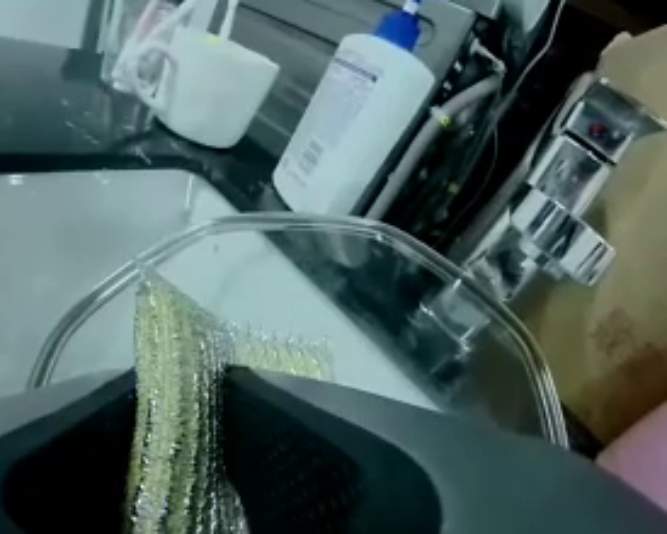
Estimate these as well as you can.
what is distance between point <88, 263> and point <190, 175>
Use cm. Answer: About 11.2 centimeters.
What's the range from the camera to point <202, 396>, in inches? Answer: About 4.0 inches.
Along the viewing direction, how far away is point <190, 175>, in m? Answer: About 0.279 meters.
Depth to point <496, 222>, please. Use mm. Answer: About 247 millimeters.
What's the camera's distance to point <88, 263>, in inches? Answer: About 8.5 inches.
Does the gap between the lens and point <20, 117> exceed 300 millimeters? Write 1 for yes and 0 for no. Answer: 0
